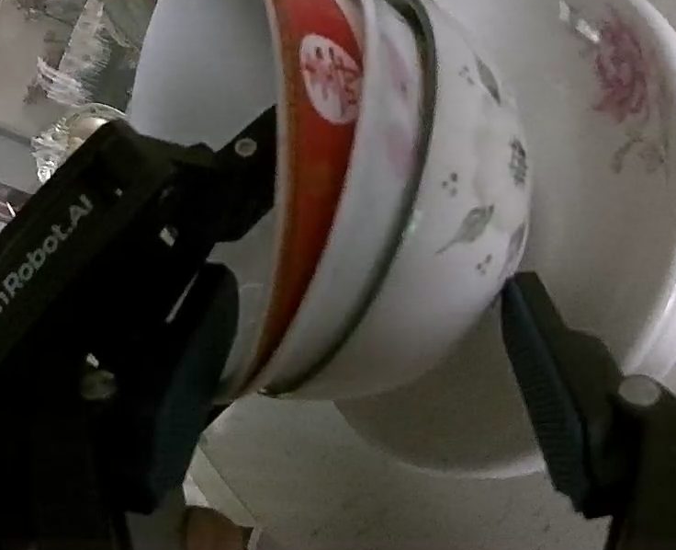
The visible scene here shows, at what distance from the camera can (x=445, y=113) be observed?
0.10 meters

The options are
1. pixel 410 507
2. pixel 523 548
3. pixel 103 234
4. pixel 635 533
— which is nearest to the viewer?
pixel 635 533

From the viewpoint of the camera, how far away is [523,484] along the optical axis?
0.16 meters

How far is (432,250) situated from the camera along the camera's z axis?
0.10 meters

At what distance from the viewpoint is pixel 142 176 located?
99mm

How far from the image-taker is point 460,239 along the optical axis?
0.338 ft

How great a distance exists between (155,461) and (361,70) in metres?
0.07

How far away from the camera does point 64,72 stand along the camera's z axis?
0.47 m

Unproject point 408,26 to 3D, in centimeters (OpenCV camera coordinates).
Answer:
(1.4, -4.9, 10.3)

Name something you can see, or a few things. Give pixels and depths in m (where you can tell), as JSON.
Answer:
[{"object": "pink flower", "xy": [622, 64]}, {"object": "floral bowl", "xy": [471, 188], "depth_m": 0.102}]

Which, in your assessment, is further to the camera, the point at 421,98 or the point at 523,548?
the point at 523,548

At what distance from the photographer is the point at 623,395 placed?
0.261 feet

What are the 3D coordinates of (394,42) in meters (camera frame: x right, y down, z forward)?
(0.010, -0.042, 0.097)

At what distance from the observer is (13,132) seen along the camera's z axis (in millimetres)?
443

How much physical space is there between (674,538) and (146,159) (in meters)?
0.10

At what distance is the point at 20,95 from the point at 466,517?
0.49m

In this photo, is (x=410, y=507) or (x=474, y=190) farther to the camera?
(x=410, y=507)

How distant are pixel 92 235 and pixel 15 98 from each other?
1.495 ft
